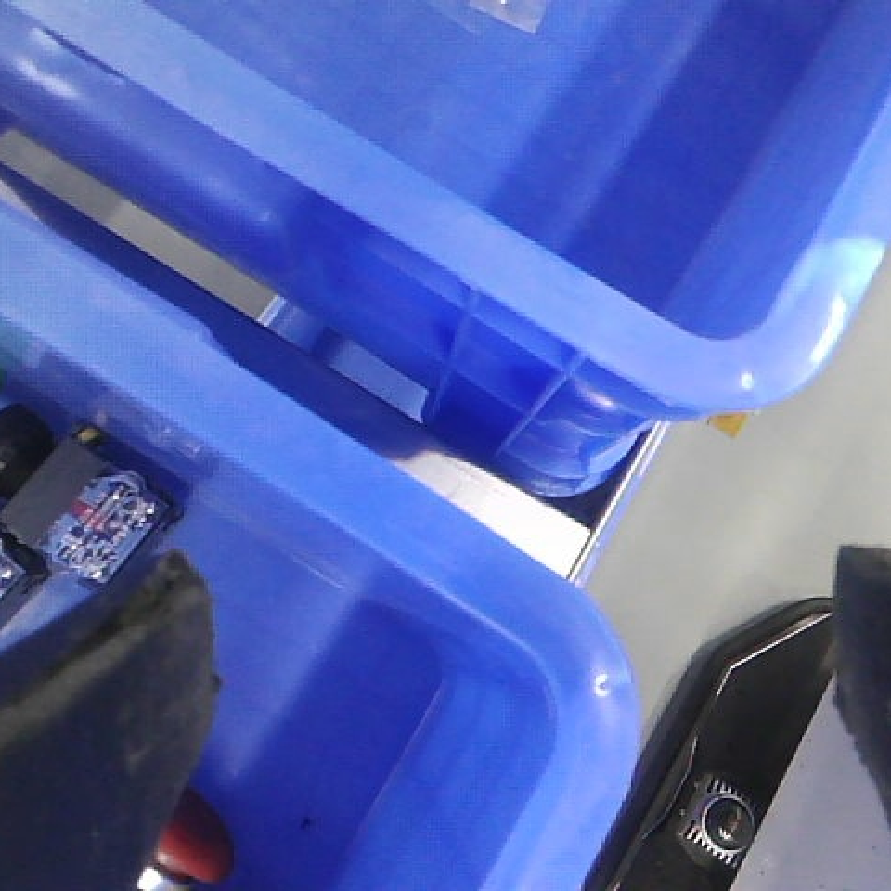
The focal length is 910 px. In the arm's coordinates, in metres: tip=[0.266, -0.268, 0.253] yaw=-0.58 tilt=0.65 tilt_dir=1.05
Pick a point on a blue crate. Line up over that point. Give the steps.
Blue crate: at (600, 223)
Spot straight below the gripper: (517, 673)
Error right in the image ≈ 0.028 m
Error up in the image ≈ 0.174 m
Image right, in the arm's axes = (cos(yaw), sin(yaw)) = (cos(-0.58), sin(-0.58)) = (0.836, -0.548)
Image up, in the arm's axes = (-sin(yaw), cos(yaw)) = (0.548, 0.836)
Move = error right × image right + error up × image up = 0.028 × (0.836, -0.548) + 0.174 × (0.548, 0.836) = (0.119, 0.130) m
New position = tip + move = (0.266, -0.268) + (0.119, 0.130) = (0.385, -0.138) m
Length of the move = √(0.119² + 0.130²) = 0.176 m
Already lined up (within 0.02 m)? 0.176 ≥ 0.02, so no
